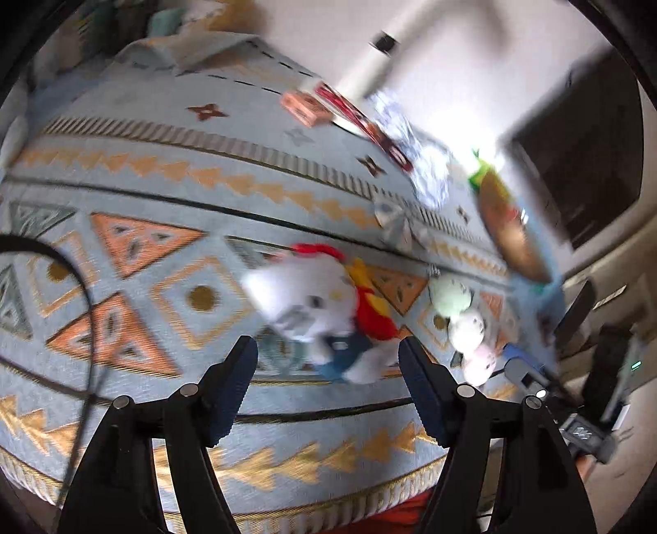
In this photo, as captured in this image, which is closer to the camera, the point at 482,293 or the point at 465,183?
the point at 482,293

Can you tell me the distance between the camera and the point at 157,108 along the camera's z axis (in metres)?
0.165

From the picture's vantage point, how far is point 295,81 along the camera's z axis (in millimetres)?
312

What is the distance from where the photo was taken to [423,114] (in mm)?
435

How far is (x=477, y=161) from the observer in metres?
0.471

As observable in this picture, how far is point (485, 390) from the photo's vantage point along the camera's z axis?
0.209m

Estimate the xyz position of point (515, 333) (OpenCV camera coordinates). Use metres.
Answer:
(0.297, 0.092, 0.304)

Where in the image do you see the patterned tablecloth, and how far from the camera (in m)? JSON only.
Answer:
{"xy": [164, 173], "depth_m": 0.145}

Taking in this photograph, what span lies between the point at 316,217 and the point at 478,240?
303mm

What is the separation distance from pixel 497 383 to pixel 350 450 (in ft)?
0.707

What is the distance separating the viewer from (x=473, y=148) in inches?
19.62

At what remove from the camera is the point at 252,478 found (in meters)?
0.094

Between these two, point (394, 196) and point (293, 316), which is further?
point (394, 196)

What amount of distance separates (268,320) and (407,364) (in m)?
0.081

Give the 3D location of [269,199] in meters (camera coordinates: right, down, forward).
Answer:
(-0.042, -0.056, 0.181)

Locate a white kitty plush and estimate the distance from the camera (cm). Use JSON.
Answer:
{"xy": [312, 304], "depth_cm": 12.0}

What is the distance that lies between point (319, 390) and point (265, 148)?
201mm

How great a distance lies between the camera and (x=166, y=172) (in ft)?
0.479

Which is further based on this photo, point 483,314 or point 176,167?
point 483,314
